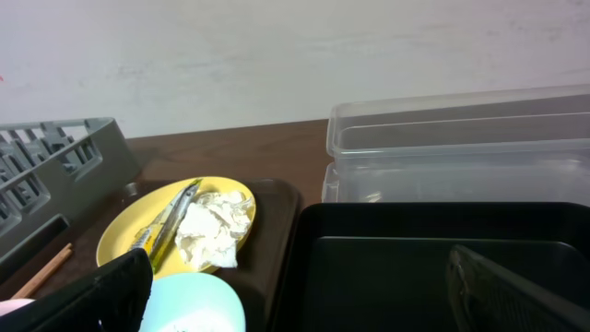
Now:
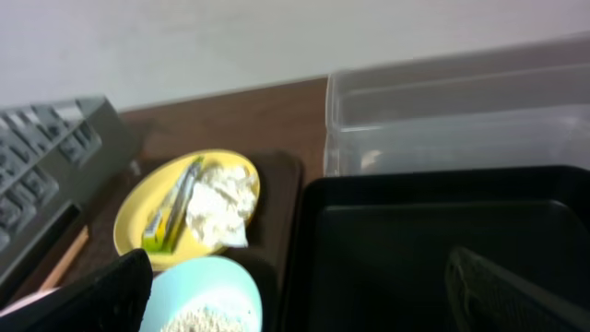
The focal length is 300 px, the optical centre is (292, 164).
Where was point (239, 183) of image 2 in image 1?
[234, 207]
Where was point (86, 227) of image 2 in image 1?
[69, 243]
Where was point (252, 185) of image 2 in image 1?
[247, 209]
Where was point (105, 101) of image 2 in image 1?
[113, 121]
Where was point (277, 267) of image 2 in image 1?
[266, 294]
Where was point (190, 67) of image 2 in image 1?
[199, 101]
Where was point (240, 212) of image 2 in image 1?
[232, 233]
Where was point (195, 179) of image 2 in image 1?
[191, 200]
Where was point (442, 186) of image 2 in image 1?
[442, 219]
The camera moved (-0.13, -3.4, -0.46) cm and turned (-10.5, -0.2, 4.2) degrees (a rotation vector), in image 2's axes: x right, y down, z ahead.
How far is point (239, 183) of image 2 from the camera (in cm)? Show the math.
Same point in image 1: (234, 207)
Lens distortion: small
With the camera's turn undone = (234, 207) rotated by (10.5, 0.2, -4.2) degrees = (237, 156)
Disparity in y = 156 − 183 = -27 px
Pixels from centre = 156 − 164 = -8 px
Depth = (focal length × move down − pixels from centre × move ahead) / disparity = (300 × (-3.4) − (-8) × (-0.46)) / (-27) = (-1020 − 3.68) / (-27) = -1023.68 / (-27) = 37.9 cm
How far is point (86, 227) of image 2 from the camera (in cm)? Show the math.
Same point in image 1: (69, 243)
Lens distortion: small
With the camera's turn undone = (69, 243) rotated by (10.5, 0.2, -4.2) degrees = (83, 202)
Disparity in y = 202 − 227 = -25 px
Pixels from centre = 202 − 164 = 38 px
Depth = (focal length × move down − pixels from centre × move ahead) / disparity = (300 × (-3.4) − 38 × (-0.46)) / (-25) = (-1020 − (-17.48)) / (-25) = -1002.52 / (-25) = 40.1 cm
